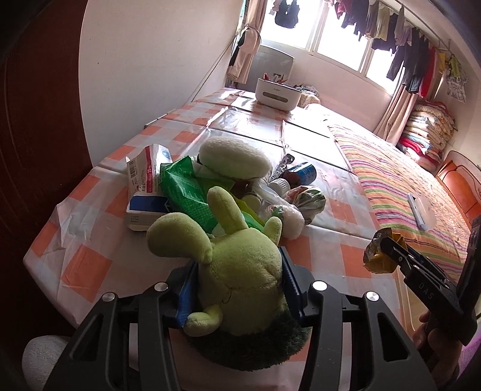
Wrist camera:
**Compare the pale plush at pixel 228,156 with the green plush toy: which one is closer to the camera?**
the green plush toy

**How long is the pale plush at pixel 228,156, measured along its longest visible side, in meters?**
0.092 metres

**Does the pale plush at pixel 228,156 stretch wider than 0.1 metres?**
nope

